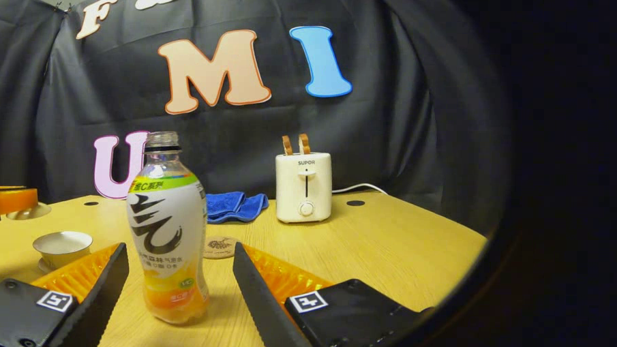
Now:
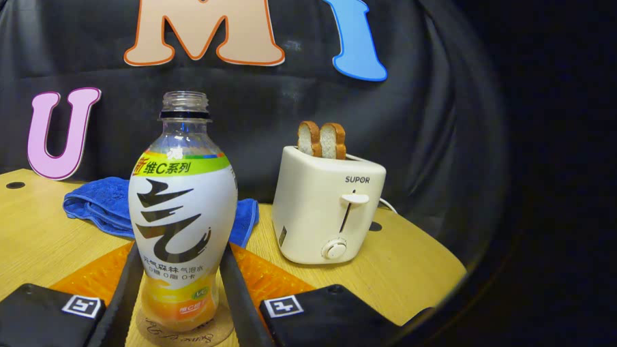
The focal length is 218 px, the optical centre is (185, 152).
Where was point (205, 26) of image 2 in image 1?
[215, 80]
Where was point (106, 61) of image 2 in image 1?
[150, 111]
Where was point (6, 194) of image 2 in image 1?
[83, 208]
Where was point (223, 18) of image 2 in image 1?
[226, 72]
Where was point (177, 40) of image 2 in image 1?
[198, 93]
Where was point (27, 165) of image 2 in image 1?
[94, 190]
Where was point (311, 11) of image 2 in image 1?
[286, 51]
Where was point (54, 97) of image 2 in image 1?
[114, 139]
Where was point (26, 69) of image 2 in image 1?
[85, 117]
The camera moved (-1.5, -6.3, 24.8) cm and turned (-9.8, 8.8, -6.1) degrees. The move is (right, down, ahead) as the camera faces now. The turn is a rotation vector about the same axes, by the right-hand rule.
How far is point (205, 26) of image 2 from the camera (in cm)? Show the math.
Match in image 1: (215, 80)
Lens distortion: too large to triangulate
Depth ≈ 43.3 cm
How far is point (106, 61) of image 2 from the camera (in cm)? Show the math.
Match in image 1: (150, 111)
Lens distortion: too large to triangulate
Depth ≈ 51.9 cm
